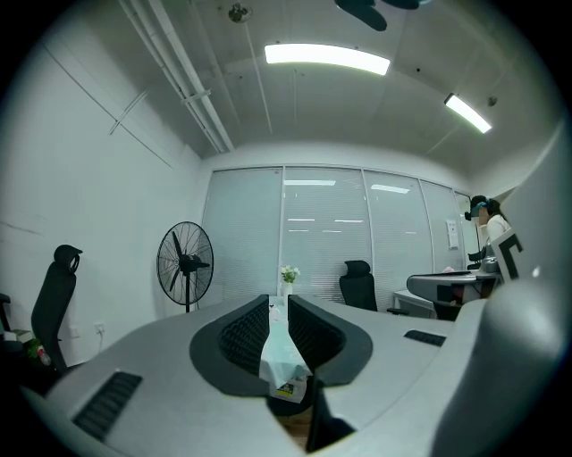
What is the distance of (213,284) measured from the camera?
1.499 m

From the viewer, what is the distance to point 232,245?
5.177 ft

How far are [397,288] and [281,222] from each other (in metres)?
1.698

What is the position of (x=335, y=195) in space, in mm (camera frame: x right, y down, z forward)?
(639, -429, 1623)

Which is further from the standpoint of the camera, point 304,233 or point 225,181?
point 225,181

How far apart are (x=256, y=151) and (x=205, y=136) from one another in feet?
3.469

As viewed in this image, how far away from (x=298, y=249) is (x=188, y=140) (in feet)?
7.197

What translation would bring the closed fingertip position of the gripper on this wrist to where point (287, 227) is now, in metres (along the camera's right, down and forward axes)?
(0.017, -0.083, 1.468)

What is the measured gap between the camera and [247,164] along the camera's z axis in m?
1.785

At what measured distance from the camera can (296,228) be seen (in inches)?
61.74

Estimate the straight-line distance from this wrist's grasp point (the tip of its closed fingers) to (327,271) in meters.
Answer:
1.474

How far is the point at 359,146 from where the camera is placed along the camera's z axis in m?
1.759

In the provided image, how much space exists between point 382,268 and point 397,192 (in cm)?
111.9

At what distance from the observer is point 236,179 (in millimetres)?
1767

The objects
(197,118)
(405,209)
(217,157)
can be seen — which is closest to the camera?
(197,118)

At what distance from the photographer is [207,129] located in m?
1.411

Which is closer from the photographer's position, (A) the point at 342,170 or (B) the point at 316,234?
(B) the point at 316,234

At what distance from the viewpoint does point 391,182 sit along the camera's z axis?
162.0cm

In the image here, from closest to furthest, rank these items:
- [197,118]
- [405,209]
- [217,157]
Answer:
[197,118] → [405,209] → [217,157]

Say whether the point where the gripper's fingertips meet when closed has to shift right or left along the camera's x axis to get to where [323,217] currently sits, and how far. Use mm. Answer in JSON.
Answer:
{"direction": "right", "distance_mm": 446}

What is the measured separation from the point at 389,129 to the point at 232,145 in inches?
111.77

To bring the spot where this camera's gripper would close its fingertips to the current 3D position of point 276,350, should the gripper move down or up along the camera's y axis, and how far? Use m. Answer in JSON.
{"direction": "down", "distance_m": 0.519}

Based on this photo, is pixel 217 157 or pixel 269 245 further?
pixel 217 157

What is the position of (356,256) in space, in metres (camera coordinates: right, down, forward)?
(0.828, 0.316, 1.455)

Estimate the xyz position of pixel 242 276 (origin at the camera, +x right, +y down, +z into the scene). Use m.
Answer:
(-0.497, 0.548, 1.496)

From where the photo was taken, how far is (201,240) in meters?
1.603

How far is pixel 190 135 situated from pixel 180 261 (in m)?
1.843
